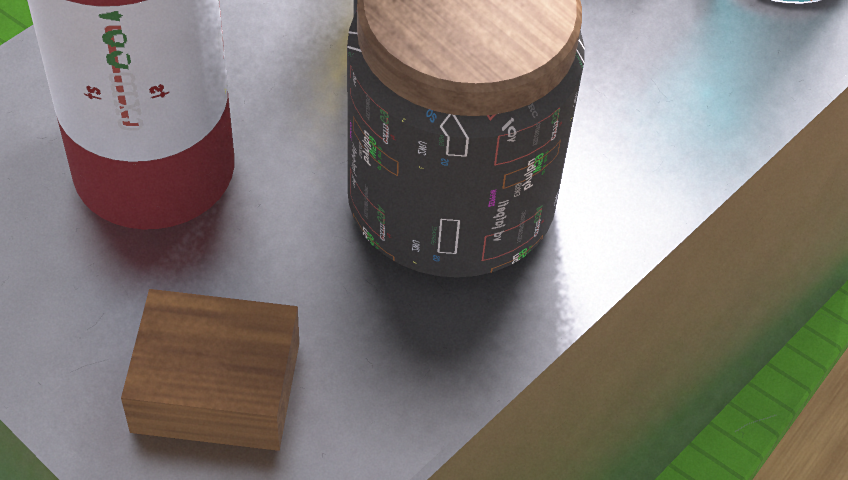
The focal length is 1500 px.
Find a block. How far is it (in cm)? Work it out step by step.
Pixel: (212, 369)
Edge pixels: (131, 359), (292, 378)
Size in the image = √((292 - 131)² + (378 - 359)²) = 162 px
Real size ≈ 5.2 cm
Depth = focal length × real size / size in the image = 1500 × 5.2 / 162 = 48.1 cm
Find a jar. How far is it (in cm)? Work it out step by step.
Pixel: (459, 127)
Edge pixels: (347, 138), (569, 138)
Size in the image = 569 - 347 = 222 px
Real size ≈ 7.4 cm
Depth = focal length × real size / size in the image = 1500 × 7.4 / 222 = 50.0 cm
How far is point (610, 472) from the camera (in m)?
0.708
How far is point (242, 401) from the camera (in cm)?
47.6
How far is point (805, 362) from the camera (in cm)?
85.6
